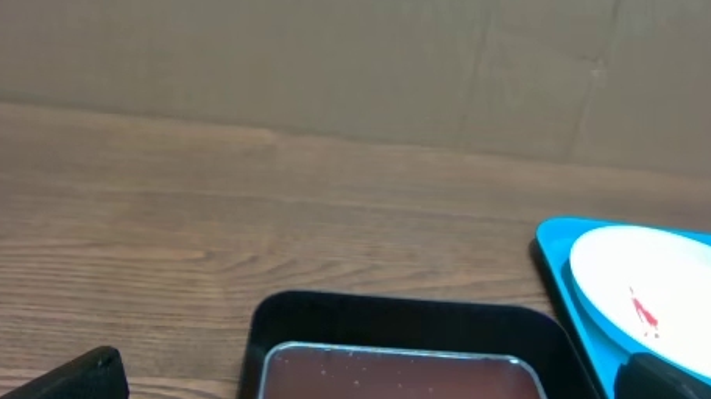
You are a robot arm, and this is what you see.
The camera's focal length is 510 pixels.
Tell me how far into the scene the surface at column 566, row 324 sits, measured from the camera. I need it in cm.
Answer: About 37 centimeters from the camera.
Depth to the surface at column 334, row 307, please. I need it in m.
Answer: Depth: 0.31 meters.
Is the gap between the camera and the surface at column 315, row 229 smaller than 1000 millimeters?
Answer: yes
